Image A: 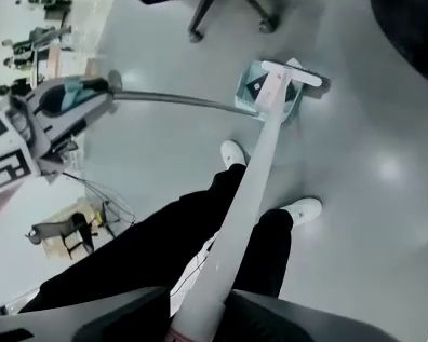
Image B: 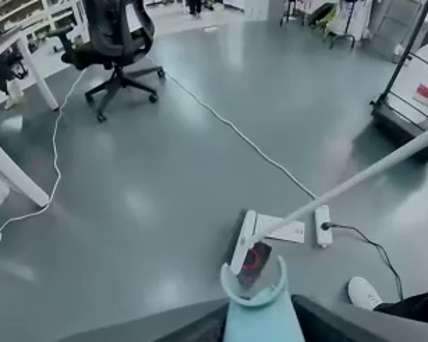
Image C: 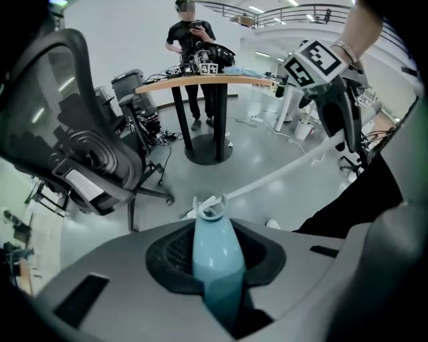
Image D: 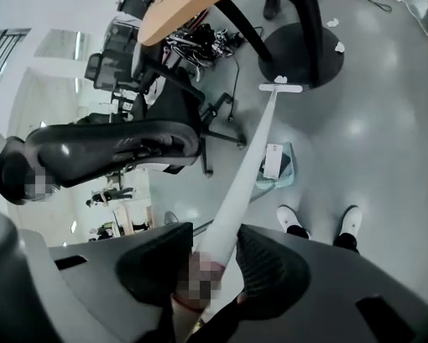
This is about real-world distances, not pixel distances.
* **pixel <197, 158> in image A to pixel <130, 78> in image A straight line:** 38.7 in.
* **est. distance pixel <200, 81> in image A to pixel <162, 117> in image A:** 14.6 in.
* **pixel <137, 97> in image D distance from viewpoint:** 45.4 in.
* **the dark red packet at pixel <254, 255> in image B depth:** 28.6 in.
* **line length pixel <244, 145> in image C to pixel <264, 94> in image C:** 145.7 in.
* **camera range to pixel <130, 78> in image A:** 49.1 in.
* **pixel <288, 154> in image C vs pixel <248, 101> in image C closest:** Pixel <288, 154> in image C.
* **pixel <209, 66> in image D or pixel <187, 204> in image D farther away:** Pixel <187, 204> in image D.
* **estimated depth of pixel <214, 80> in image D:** 39.3 in.
